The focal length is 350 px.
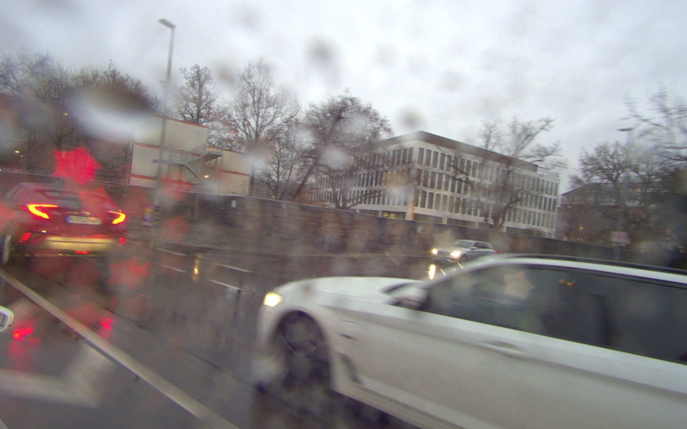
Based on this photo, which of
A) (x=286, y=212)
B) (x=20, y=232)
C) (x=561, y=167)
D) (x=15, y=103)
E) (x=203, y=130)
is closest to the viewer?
(x=20, y=232)

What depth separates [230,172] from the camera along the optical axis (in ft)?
158

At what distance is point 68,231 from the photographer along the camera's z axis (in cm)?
615

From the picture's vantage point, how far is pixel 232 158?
48295mm

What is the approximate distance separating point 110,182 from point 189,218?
18.5 feet

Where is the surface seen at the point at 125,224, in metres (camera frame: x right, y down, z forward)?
(-4.25, 0.00, 6.82)

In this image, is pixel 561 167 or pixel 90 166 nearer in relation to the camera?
pixel 90 166

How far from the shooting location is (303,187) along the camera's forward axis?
70.9 ft

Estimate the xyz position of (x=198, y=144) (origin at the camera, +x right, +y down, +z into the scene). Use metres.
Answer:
(-14.28, -7.49, 34.46)

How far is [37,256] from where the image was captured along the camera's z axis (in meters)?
6.02

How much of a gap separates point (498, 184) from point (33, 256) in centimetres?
3526

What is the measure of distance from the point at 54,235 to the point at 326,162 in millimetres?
17512

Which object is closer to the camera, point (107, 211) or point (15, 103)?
point (107, 211)

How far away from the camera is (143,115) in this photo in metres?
31.9

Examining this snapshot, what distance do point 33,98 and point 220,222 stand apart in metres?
29.7

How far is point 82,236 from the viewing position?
6.30m

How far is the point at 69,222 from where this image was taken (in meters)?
6.04

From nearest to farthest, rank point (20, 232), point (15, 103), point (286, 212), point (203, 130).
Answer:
point (20, 232) < point (286, 212) < point (203, 130) < point (15, 103)

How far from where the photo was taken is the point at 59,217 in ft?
20.0

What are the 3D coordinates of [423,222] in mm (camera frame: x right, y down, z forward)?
(5797, -107, 26079)

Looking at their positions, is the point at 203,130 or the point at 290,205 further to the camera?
the point at 203,130

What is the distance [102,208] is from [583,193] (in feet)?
177

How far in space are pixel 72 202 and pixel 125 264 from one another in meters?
1.36
